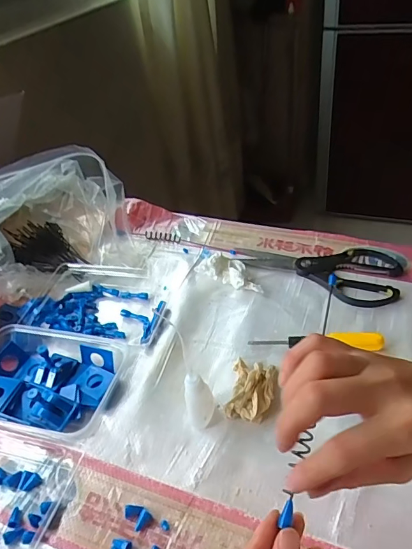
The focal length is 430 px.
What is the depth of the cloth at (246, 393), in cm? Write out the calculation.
Opposite edges: (259, 362), (245, 420)
True size ≈ 6.0 cm
Size in the image = sqrt((259 - 245)^2 + (420 - 362)^2) = 60 px
Depth = focal length * true size / size in the image = 430 * 6.0 / 60 = 43.0 cm
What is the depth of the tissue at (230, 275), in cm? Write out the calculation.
Opposite edges: (205, 263), (262, 288)
True size ≈ 8.2 cm
Size in the image = sqrt((262 - 205)^2 + (288 - 263)^2) = 62 px
Depth = focal length * true size / size in the image = 430 * 8.2 / 62 = 56.9 cm
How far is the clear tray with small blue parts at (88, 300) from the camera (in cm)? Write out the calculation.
Opposite edges: (26, 302), (160, 322)
True size ≈ 16.9 cm
Size in the image = sqrt((160 - 26)^2 + (322 - 302)^2) = 135 px
Depth = focal length * true size / size in the image = 430 * 16.9 / 135 = 53.8 cm
